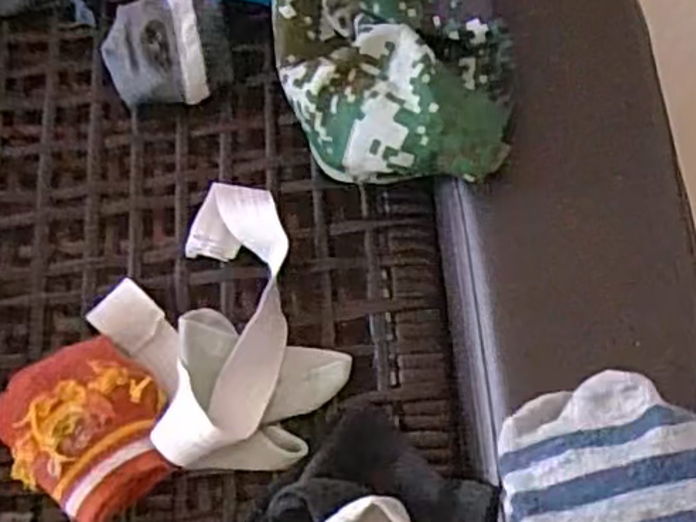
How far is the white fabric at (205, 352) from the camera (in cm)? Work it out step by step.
Opposite edges: (189, 232), (305, 454)
True span ≈ 14.7 cm
Span in pixels = √((305 − 189)² + (454 − 232)²) = 250 px
Focal length ≈ 840 px
Depth = focal length × true span / span in pixels = 840 × 14.7 / 250 = 49.4 cm
